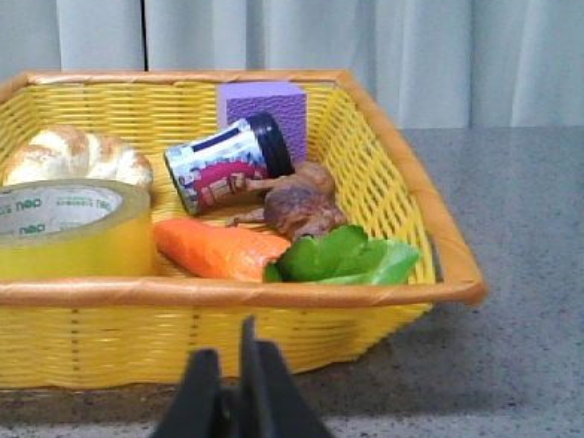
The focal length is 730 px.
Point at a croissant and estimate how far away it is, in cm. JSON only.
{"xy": [63, 151], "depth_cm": 49.8}
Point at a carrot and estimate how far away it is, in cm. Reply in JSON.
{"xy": [207, 249], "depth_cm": 37.5}
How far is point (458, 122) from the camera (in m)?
0.76
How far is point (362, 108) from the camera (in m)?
0.52
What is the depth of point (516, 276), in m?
0.41
